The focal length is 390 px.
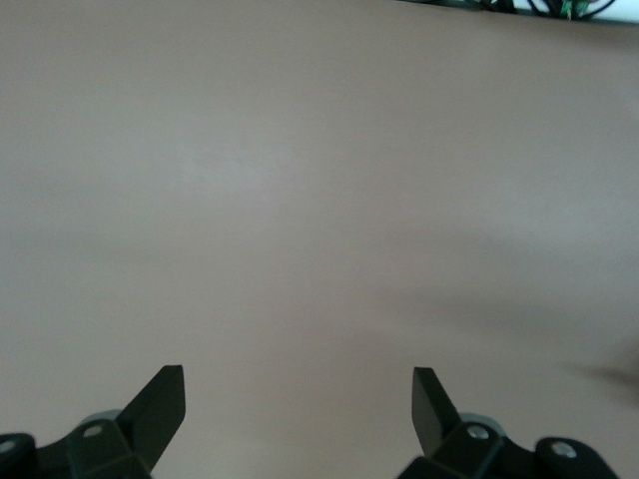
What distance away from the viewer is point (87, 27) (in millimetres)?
553

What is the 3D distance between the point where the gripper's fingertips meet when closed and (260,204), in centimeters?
42.3

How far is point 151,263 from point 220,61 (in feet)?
1.028

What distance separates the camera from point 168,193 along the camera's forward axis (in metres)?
0.571

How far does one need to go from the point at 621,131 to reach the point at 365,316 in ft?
1.400

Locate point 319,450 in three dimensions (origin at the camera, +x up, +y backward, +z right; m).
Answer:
(-0.320, -0.595, -0.006)

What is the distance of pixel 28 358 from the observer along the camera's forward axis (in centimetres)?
61.9

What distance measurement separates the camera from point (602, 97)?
509 millimetres

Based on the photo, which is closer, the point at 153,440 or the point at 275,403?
the point at 153,440

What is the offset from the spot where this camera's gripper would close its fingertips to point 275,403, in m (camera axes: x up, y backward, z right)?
(-0.184, -0.428, -0.063)

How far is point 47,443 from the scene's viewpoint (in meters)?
0.632

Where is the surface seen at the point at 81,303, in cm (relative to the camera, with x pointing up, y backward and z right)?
(-9.4, -60.1, -37.8)

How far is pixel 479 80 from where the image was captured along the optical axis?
0.519 meters

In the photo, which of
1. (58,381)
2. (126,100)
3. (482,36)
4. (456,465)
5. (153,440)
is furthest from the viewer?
(58,381)

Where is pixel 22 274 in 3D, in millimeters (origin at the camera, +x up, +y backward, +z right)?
(-49, -604, -473)

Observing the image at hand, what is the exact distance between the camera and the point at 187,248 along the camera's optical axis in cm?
57.8

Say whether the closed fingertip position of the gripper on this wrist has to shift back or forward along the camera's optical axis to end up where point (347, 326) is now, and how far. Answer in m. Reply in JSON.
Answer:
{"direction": "forward", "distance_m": 0.407}

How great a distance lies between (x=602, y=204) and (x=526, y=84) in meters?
0.194

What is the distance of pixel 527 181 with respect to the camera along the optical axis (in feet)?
1.735

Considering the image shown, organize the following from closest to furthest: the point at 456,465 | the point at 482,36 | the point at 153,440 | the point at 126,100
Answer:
the point at 456,465, the point at 153,440, the point at 482,36, the point at 126,100

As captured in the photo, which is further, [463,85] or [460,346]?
[460,346]

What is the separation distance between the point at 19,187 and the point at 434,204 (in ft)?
2.051

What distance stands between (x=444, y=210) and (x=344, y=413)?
0.337 meters

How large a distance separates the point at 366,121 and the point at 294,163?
0.117 metres

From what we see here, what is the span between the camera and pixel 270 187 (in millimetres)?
558

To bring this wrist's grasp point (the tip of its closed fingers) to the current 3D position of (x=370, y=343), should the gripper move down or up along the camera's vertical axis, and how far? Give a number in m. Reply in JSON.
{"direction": "down", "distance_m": 0.085}

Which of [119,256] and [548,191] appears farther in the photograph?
[119,256]
